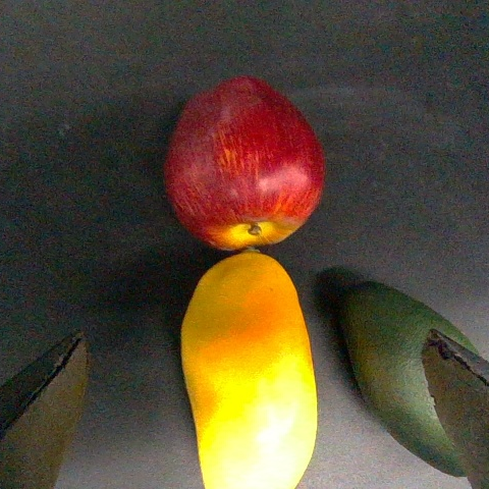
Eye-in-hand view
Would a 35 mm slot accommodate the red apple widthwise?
no
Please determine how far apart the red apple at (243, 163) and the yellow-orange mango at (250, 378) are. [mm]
The segment joining the red apple and the yellow-orange mango has a length of 88 mm.
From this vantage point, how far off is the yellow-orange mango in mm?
The yellow-orange mango is at a depth of 165 mm.
